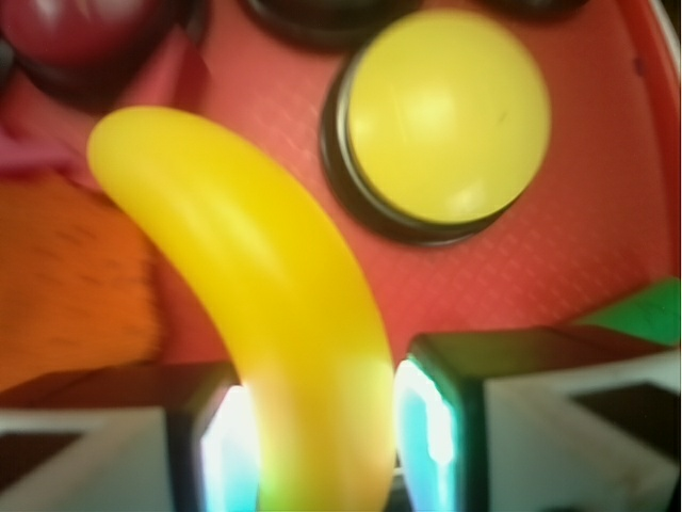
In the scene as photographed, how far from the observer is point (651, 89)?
0.153 meters

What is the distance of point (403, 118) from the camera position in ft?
0.378

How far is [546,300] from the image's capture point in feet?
0.514

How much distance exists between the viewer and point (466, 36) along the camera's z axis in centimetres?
11.3

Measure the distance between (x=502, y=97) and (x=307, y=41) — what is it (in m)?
0.082

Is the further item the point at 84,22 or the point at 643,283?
the point at 643,283

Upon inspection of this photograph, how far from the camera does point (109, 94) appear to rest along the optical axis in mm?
132

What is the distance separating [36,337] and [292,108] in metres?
0.127

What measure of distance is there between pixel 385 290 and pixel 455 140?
6.8 cm

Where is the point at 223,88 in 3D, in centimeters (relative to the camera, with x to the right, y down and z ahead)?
(-4.3, -7.4, 14.7)

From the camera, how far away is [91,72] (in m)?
0.122

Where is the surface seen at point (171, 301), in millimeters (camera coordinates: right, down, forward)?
(-66, 17, 151)

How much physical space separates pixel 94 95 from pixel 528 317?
20.8 cm

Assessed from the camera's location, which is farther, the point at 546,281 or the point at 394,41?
the point at 546,281

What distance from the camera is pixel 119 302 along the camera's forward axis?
125 mm

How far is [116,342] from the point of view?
12.2 centimetres

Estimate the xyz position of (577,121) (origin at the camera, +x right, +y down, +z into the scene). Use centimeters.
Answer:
(11.7, -6.5, 15.4)

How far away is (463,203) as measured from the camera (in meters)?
0.118

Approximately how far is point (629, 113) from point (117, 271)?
0.238 m

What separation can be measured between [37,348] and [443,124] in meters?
0.152
